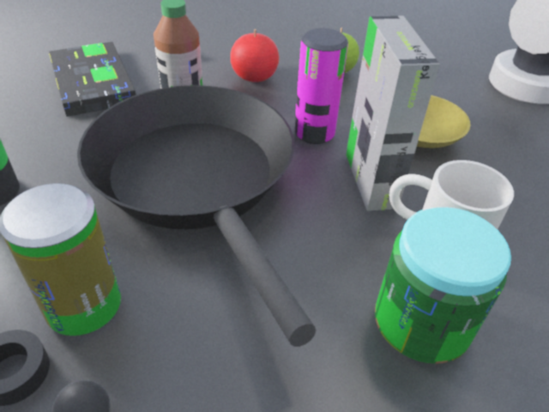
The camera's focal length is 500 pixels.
The can at <63, 257> — depth? Report lengths in cm.
35.7
Which object, the point at <461, 3> or the pan at <197, 172>, has more distance to the camera?
point at <461, 3>
How far into the scene is the jar at <441, 283>, counting from the camera? Report lengths in cm.
35.2
